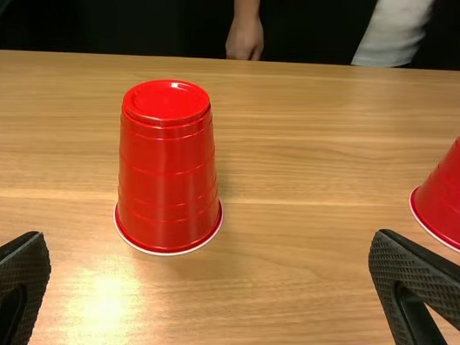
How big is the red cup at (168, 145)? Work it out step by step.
Actual span: about 13.5 cm
Endpoints: (168, 80), (168, 254)
Span in pixels = 254 - 80 = 174 px
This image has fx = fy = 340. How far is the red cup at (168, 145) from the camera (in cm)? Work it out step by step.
Depth = focal length * actual span / span in pixels = 340 * 13.5 / 174 = 26.4 cm
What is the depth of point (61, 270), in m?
0.249
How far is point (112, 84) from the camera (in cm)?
50.7
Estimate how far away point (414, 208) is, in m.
0.319
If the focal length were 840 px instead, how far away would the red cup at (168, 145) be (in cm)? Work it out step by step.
Depth = focal length * actual span / span in pixels = 840 * 13.5 / 174 = 65.2 cm
